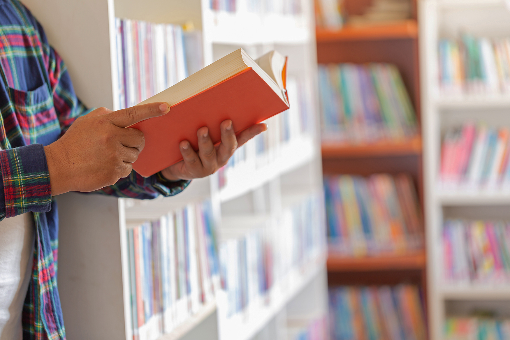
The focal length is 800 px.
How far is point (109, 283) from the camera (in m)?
0.998
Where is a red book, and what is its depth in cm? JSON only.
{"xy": [213, 105], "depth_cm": 91.7}
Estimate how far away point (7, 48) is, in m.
0.937
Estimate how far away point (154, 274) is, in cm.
106.9
